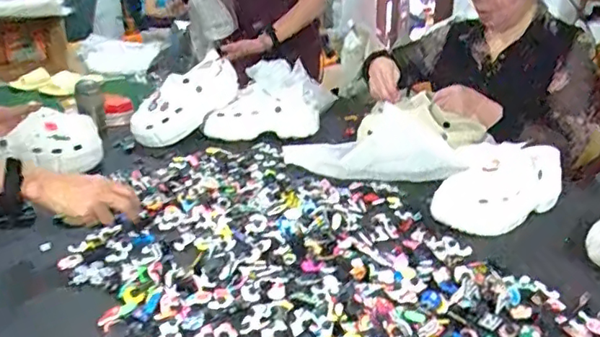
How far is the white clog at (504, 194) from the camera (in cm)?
90.7
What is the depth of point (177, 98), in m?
1.240
